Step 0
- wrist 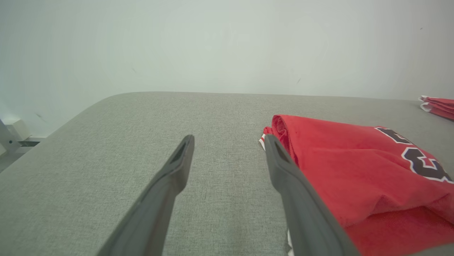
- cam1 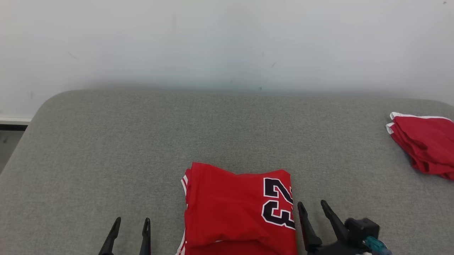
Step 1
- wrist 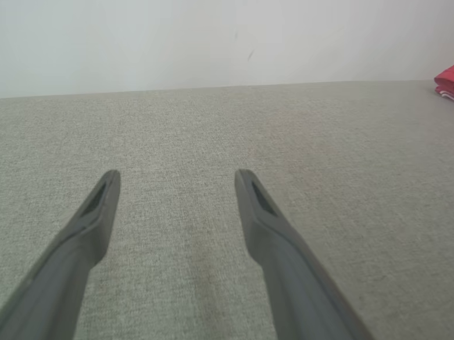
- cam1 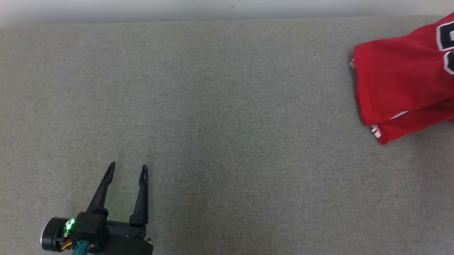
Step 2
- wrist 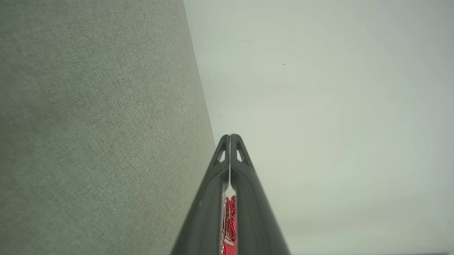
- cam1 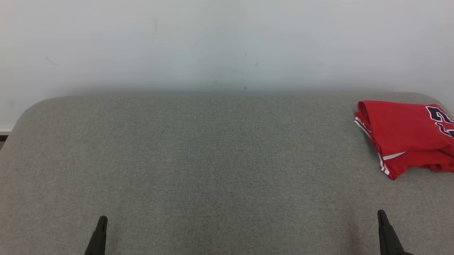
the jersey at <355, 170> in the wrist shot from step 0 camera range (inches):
7.2
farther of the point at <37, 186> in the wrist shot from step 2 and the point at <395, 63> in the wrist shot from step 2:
point at <395, 63> in the wrist shot from step 2
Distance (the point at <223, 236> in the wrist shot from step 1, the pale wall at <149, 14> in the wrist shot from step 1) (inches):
16.8
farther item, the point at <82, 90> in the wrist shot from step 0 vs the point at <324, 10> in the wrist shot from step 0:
point at <82, 90> in the wrist shot from step 0
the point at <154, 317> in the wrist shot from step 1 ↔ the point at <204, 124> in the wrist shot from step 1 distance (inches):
7.4
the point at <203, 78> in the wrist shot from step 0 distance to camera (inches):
24.2
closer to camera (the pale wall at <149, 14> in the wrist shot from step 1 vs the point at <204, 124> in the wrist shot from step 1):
point at <204, 124> in the wrist shot from step 1
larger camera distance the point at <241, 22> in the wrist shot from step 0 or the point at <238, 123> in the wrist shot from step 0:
point at <241, 22> in the wrist shot from step 0
